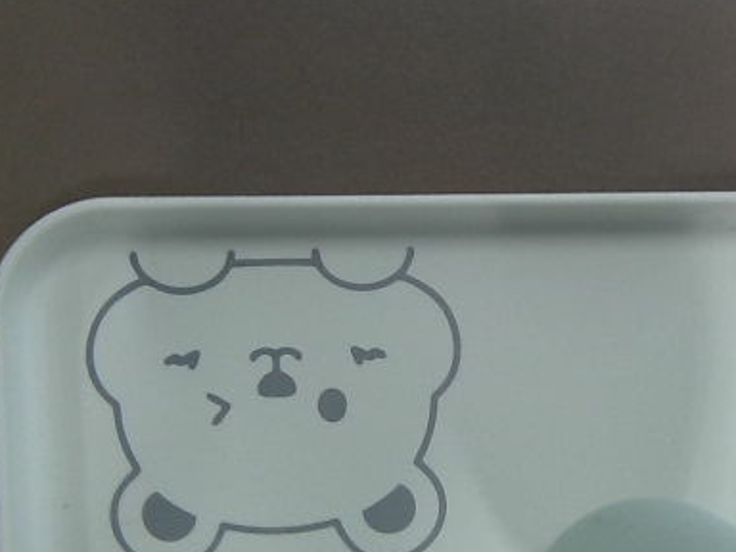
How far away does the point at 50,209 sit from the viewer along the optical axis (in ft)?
0.831

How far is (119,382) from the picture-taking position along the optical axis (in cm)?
24.8

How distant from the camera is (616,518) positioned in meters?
0.245

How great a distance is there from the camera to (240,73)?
0.251 meters

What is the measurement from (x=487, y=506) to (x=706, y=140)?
4.79 inches

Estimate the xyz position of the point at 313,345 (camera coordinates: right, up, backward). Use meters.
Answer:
(-0.015, -0.020, -0.249)

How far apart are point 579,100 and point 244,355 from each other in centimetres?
11.8

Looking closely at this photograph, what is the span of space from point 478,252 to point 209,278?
7.4 centimetres

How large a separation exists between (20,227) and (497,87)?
13.7cm

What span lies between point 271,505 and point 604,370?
10.1 centimetres

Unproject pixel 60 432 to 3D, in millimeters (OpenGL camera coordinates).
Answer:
(-84, -43, -250)

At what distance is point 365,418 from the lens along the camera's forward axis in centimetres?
24.9

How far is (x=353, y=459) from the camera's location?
0.249 metres

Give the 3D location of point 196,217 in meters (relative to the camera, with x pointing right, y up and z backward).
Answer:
(-0.046, 0.016, -0.246)

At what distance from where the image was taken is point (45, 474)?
0.250 meters

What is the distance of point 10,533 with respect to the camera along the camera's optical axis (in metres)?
0.246

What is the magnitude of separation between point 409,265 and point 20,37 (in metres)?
0.123

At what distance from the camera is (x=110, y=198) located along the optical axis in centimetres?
24.6
